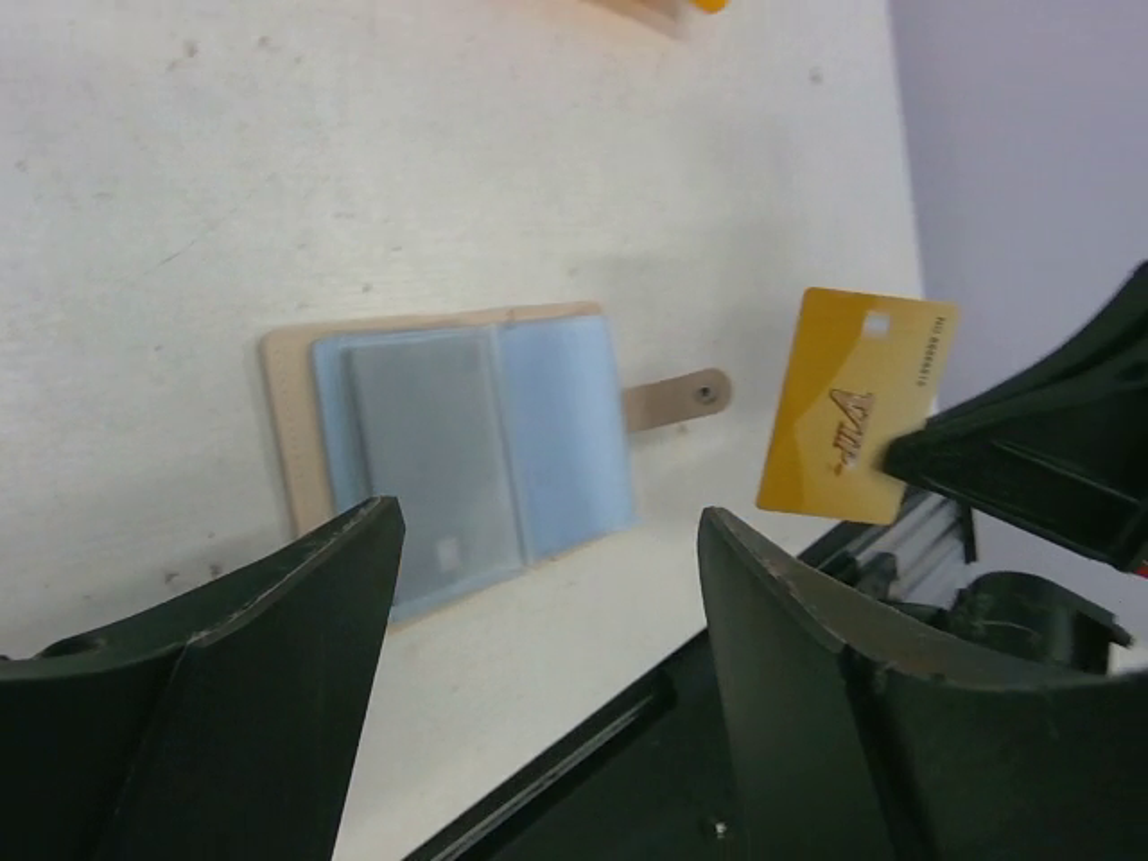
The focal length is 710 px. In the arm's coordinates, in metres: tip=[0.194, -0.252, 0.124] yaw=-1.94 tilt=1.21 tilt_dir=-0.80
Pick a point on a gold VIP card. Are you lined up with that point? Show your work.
Gold VIP card: pixel (867, 359)
Where the gripper would land if lowered vertically: (307, 520)
Error right in the picture ≈ 0.138 m
Error up in the picture ≈ 0.058 m
Picture right, in the arm's axes = (cos(yaw), sin(yaw)) = (cos(-1.94), sin(-1.94)) = (-0.361, -0.933)
Picture up, in the arm's axes = (-sin(yaw), cos(yaw)) = (0.933, -0.361)
Move = error right · picture right + error up · picture up = 0.138 · (-0.361, -0.933) + 0.058 · (0.933, -0.361) = (0.004, -0.150) m
New position = tip + move = (0.194, -0.252) + (0.004, -0.150) = (0.198, -0.402) m
Length of the move = √(0.004² + (-0.150)²) = 0.150 m
Lined up (within 0.02 m)? 0.150 ≥ 0.02, so no
